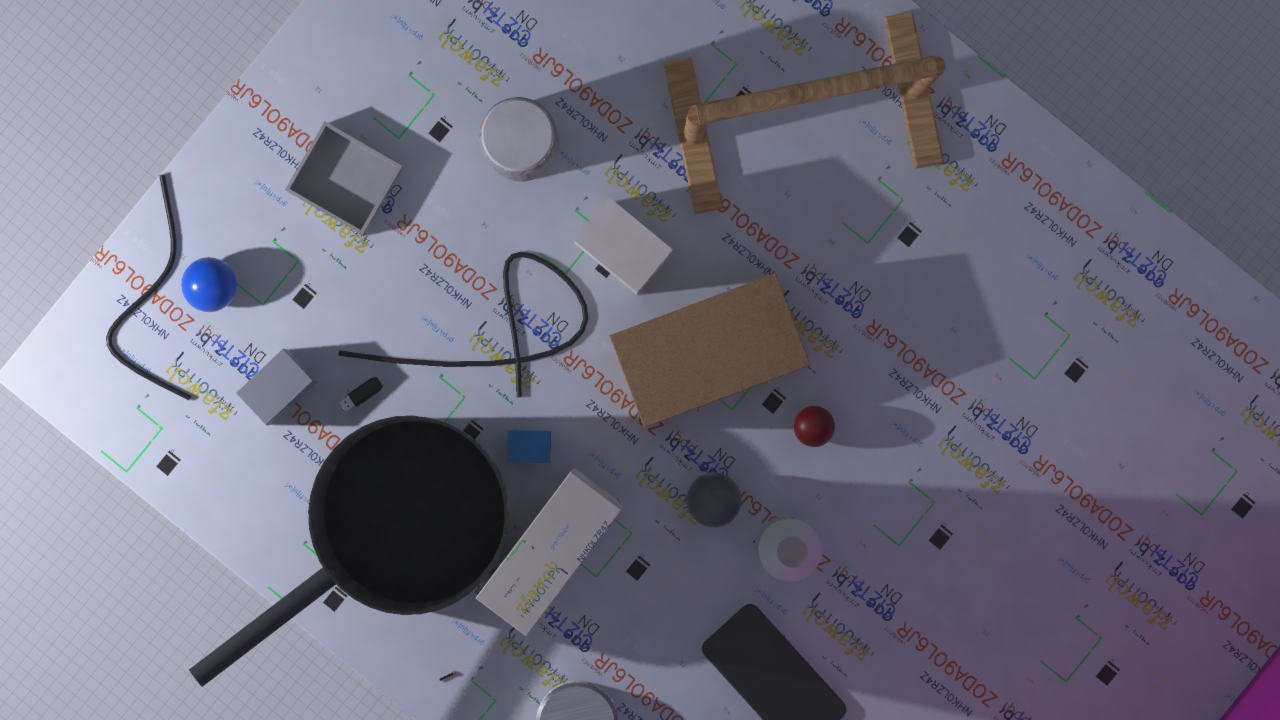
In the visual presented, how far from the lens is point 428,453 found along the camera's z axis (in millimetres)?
3629

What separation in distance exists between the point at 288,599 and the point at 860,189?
2.377ft

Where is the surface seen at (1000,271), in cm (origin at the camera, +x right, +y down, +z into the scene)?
(37.3, -9.2, 363.6)

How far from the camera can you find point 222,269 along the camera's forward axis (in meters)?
3.588

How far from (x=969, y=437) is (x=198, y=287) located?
807 mm

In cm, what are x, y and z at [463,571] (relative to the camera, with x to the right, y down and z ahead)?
(-18.2, 21.8, 362.7)

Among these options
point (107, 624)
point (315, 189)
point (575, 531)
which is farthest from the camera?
point (107, 624)

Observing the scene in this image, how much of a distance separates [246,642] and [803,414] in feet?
2.007

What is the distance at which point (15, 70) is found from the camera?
4376 millimetres

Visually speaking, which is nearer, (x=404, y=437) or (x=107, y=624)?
(x=404, y=437)

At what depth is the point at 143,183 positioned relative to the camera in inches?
172.21

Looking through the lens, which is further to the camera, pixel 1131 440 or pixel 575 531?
pixel 1131 440

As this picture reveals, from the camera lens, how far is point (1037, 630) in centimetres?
363.1

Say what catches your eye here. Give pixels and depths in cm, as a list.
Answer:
- jar (519, 139): 351.3 cm
- phone (770, 670): 362.2 cm

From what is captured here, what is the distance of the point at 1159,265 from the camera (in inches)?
143.18

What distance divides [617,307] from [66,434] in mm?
585

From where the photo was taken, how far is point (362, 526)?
142.81 inches

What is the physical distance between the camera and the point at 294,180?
3.611 m
